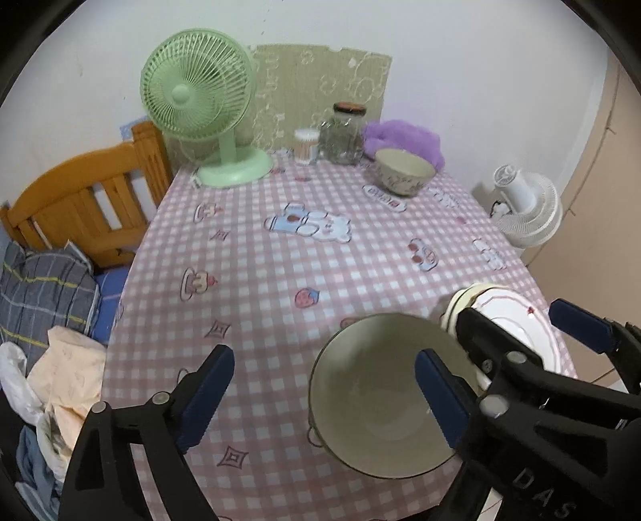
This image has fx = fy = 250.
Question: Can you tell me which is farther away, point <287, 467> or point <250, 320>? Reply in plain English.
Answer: Point <250, 320> is further.

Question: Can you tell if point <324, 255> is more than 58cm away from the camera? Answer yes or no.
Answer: no

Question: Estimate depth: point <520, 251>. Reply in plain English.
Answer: Around 108cm.

